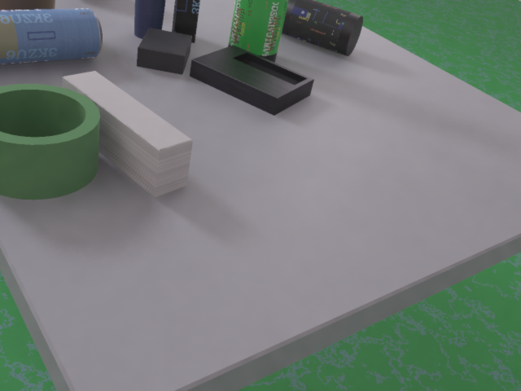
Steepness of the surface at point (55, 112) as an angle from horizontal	90 deg
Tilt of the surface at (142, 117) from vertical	90 deg
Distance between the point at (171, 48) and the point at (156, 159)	26.2 centimeters
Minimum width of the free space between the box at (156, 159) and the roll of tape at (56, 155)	0.5 centimeters
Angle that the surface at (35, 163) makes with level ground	90 deg
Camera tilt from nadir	56 deg
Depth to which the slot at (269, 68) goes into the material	0.8 centimeters
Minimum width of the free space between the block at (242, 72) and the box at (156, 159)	14.9 centimeters
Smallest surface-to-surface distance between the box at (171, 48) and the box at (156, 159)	12.9 centimeters
